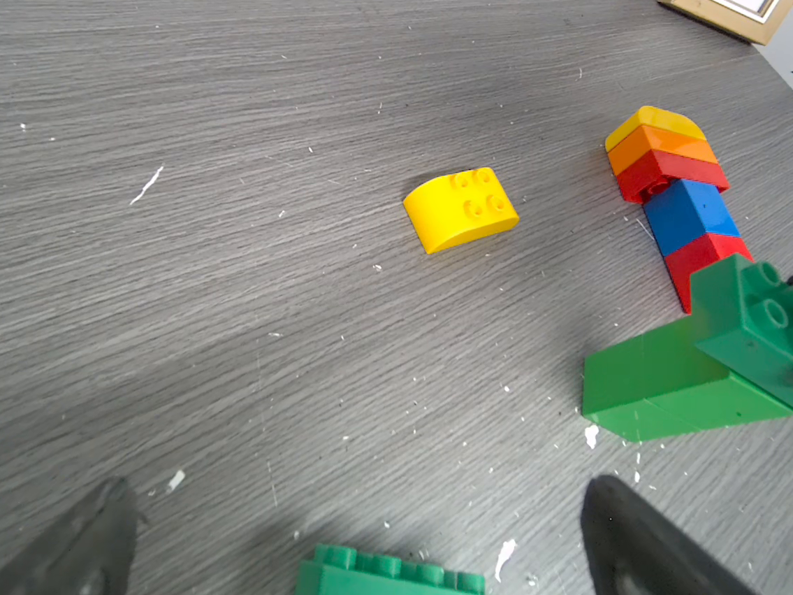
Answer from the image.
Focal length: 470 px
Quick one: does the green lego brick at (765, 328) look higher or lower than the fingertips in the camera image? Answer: In the camera image, the green lego brick at (765, 328) appears higher than the fingertips.
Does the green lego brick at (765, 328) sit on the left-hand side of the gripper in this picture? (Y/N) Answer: N
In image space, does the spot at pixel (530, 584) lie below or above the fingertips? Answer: In the shot, the spot at pixel (530, 584) is below the fingertips.
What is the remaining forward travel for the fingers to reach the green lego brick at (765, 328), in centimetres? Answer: Still 6.3 centimetres.
